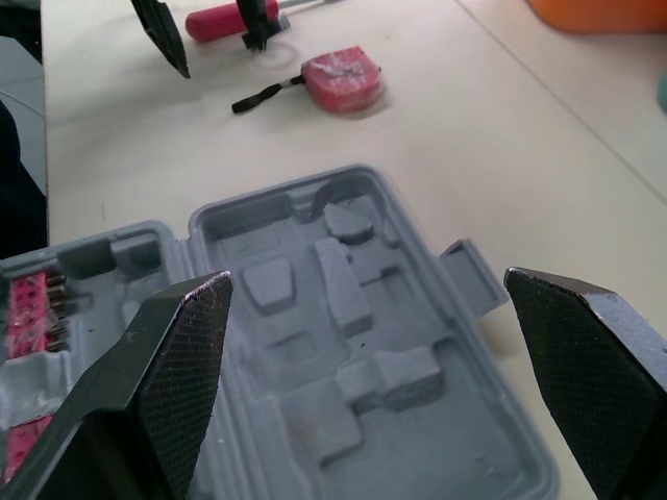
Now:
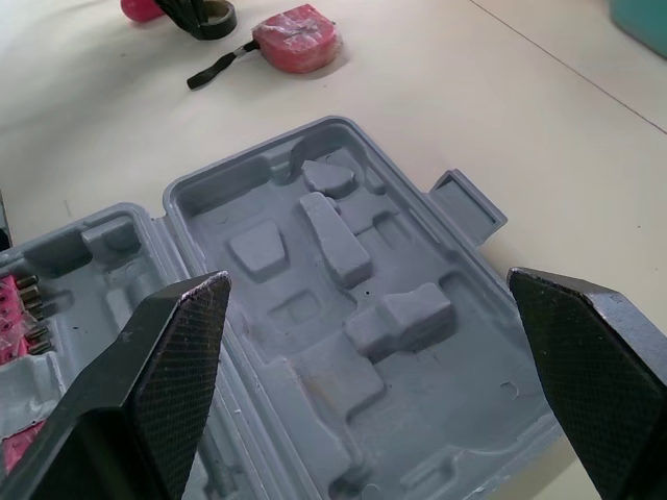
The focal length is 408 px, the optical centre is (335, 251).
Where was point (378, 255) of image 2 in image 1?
[380, 309]
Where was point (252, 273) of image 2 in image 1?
[259, 306]
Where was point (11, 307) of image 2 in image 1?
[38, 303]
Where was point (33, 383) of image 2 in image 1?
[45, 379]
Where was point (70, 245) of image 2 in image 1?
[98, 252]
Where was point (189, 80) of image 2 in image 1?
[234, 105]
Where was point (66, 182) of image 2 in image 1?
[106, 188]
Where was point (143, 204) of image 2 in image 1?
[170, 225]
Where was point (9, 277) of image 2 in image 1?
[41, 274]
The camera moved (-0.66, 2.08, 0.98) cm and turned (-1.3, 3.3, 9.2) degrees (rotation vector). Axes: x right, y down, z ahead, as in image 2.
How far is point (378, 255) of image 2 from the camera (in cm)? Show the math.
Same point in image 1: (380, 309)
Lens distortion: small
Without the rotation = (380, 309) rotated by (1.3, -3.3, -9.2) degrees = (364, 293)
Disparity in y = 293 - 255 = 38 px
Pixels from centre = 293 - 251 = 42 px
Depth = (focal length * move down - pixels from centre * move ahead) / disparity = (408 * 2.08 - 42 * 0.98) / 38 = (848.64 - 41.16) / 38 = 807.48 / 38 = 21.2 cm
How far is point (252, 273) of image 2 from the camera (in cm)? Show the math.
Same point in image 1: (259, 306)
Lens distortion: small
Without the rotation = (259, 306) rotated by (1.3, -3.3, -9.2) degrees = (244, 311)
Disparity in y = 311 - 273 = 38 px
Pixels from centre = 311 - 251 = 60 px
Depth = (focal length * move down - pixels from centre * move ahead) / disparity = (408 * 2.08 - 60 * 0.98) / 38 = (848.64 - 58.8) / 38 = 789.84 / 38 = 20.8 cm
